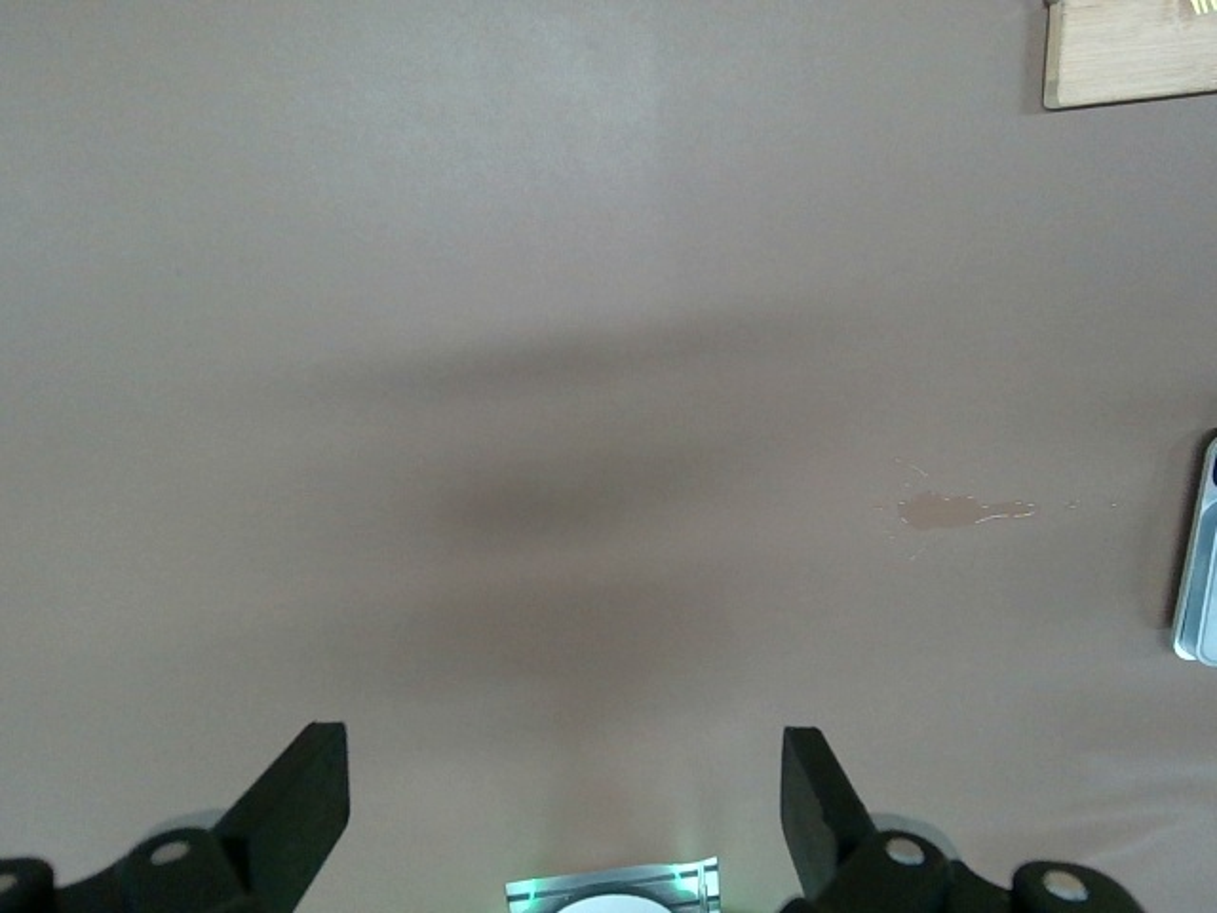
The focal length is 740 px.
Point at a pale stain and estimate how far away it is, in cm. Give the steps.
Pixel: (927, 512)
Edges: (898, 509), (1035, 509)
Size in the image = 1035 - 898 = 137 px
Real size ≈ 11.2 cm
Distance = focal length · real size / size in the image = 740 · 11.2 / 137 = 60.5 cm
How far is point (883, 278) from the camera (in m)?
0.509
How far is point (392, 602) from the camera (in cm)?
56.3
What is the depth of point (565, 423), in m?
0.526
